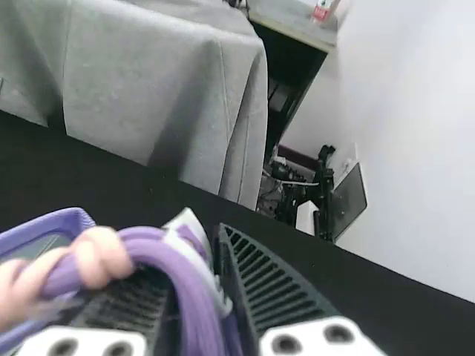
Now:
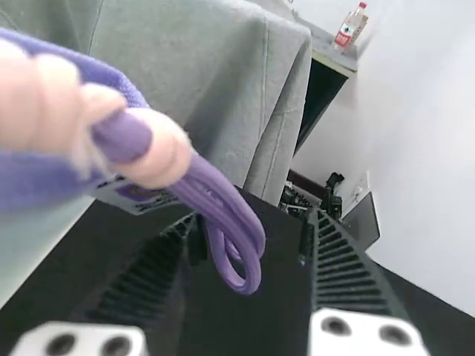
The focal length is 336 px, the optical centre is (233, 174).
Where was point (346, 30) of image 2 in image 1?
[323, 3]
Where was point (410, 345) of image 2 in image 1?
on the gripper
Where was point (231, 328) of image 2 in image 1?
hidden
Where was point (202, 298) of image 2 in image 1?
hidden
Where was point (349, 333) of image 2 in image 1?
on the gripper
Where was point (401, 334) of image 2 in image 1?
on the gripper
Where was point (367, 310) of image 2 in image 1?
on the gripper
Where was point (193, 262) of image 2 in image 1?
on the gripper
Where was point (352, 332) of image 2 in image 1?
on the gripper
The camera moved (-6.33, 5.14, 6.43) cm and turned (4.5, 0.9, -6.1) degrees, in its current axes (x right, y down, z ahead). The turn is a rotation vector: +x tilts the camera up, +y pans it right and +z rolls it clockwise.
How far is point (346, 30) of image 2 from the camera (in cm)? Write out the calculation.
Same point in image 1: (323, 3)
Lens distortion: small
Corrected for the turn = (323, 3) rotated by (-4.5, -0.9, 6.1) degrees = (330, 45)
Shift in x = 330 − 346 = -16 px
Pixels from centre = 330 − 233 = 97 px
Depth = (focal length × move right − pixels from centre × move ahead) ÷ shift = (336 × (-6.33) − 97 × 6.43) ÷ (-16) = (-2126.88 − 623.71) ÷ (-16) = -2750.59 ÷ (-16) = 171.9 cm
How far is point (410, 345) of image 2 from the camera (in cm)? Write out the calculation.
Same point in image 1: it moves with the camera, so can't triangulate
Depth by eye ≈ 7.3 cm
